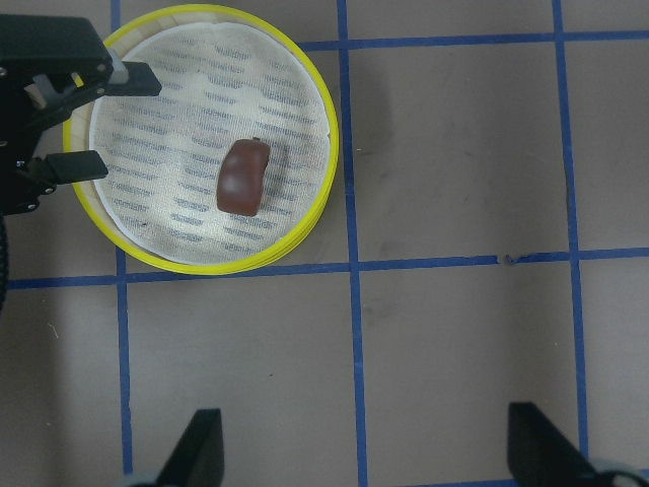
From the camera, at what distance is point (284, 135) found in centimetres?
41.4

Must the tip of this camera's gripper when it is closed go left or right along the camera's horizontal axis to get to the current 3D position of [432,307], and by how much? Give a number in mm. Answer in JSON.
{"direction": "right", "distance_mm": 98}

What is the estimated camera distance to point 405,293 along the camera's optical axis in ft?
1.639

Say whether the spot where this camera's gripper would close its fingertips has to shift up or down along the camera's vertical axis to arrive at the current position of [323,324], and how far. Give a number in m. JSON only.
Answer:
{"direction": "down", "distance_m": 0.029}

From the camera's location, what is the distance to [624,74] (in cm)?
50.9

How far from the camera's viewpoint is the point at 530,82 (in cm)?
50.7

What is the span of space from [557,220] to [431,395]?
0.757 feet

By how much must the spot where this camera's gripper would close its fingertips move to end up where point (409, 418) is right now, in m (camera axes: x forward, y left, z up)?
(0.337, -0.072, -0.129)

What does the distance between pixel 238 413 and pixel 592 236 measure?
0.422m

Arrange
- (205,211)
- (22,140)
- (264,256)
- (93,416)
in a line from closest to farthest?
(22,140) → (264,256) → (205,211) → (93,416)

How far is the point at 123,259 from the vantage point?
49.2 cm

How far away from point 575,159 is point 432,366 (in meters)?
0.271

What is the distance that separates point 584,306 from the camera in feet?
1.654

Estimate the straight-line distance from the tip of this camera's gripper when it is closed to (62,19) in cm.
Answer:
23.8

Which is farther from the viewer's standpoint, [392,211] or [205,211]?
[392,211]

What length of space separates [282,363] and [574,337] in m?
0.314

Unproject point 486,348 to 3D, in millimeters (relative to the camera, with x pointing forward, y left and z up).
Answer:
(501, -166, -116)

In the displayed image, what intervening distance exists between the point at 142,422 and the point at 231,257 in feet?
0.728

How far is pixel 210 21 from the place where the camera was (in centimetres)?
39.0

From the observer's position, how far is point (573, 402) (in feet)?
1.647

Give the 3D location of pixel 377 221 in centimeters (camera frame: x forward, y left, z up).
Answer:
(50.1, -5.0, 2.0)

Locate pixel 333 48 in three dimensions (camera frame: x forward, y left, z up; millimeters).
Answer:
(503, -3, 206)

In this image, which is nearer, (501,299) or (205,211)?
(205,211)

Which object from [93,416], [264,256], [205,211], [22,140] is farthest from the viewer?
[93,416]

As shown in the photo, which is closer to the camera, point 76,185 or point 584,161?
point 76,185

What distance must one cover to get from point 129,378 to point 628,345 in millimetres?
534

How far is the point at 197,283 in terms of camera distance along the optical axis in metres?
0.494
